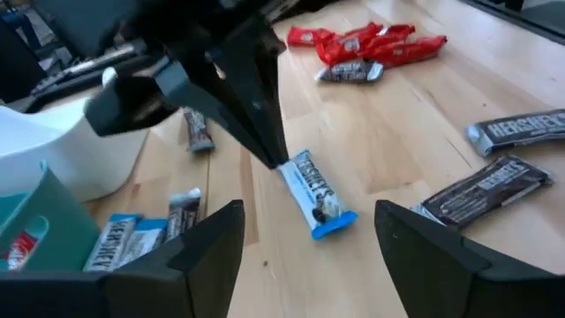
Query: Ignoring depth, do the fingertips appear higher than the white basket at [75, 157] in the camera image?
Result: no
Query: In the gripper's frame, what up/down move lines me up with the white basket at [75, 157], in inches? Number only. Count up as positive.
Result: -1.1
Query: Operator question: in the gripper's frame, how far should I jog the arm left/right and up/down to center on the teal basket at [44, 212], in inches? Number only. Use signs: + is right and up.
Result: -7.1, -1.9
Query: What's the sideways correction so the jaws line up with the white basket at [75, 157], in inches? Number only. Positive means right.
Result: -7.9
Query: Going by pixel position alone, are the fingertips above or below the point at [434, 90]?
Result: below
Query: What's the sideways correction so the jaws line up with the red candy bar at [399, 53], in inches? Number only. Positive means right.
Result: 4.5
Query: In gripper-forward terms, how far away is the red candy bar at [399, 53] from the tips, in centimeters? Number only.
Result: 24.0
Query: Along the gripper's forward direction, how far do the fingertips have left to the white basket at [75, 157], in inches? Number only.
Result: 5.7
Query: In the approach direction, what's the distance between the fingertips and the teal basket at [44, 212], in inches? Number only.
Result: 3.1
